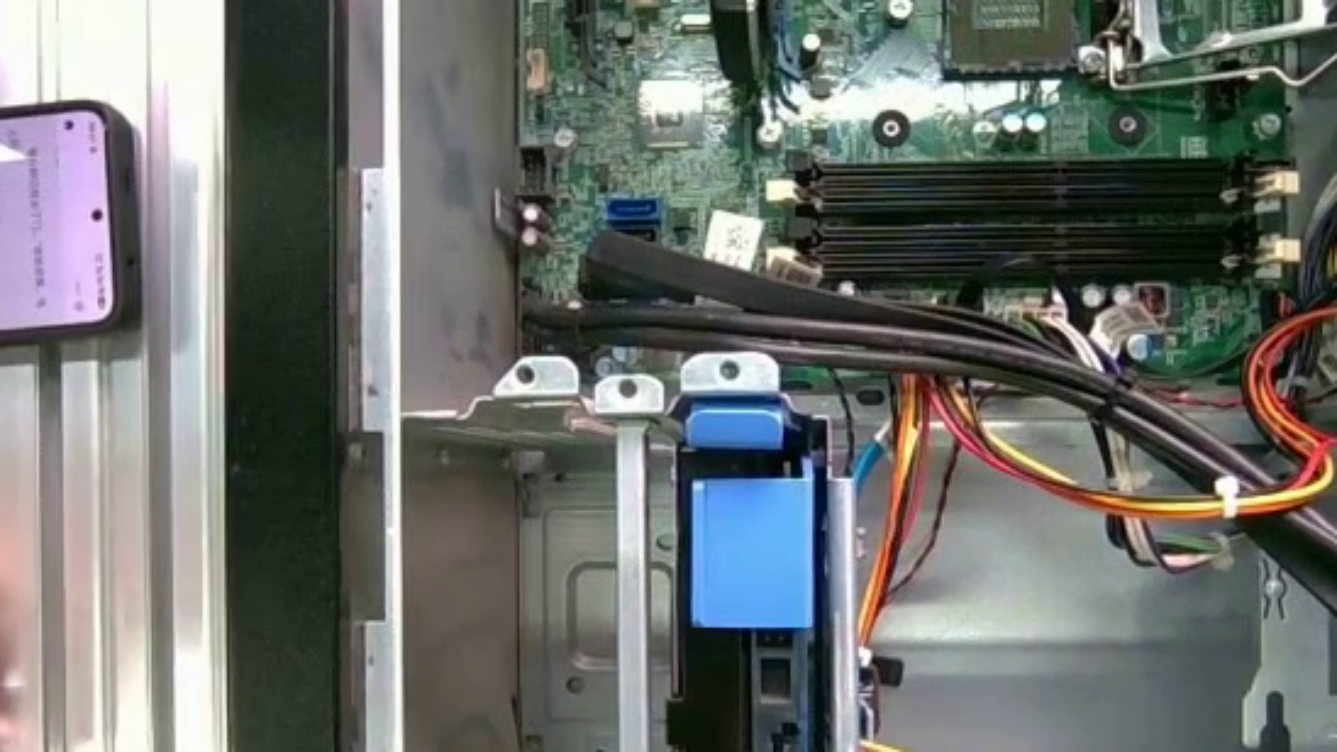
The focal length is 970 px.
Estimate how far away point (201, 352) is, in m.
0.335
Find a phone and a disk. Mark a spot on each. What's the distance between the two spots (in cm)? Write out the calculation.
Phone: pixel (47, 223), depth ≈ 32.4 cm
Disk: pixel (750, 692), depth ≈ 17.3 cm
Difference in the image plane ≈ 26.9 cm
Depth difference = 32.4 - 17.3 = 15.1 cm
Distance = √(difference in the image plane² + depth difference²) = √(26.9² + 15.1²) = 30.8 cm
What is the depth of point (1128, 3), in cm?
29.8
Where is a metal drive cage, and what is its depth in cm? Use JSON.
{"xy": [635, 618], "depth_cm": 17.2}
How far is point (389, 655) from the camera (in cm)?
16.1
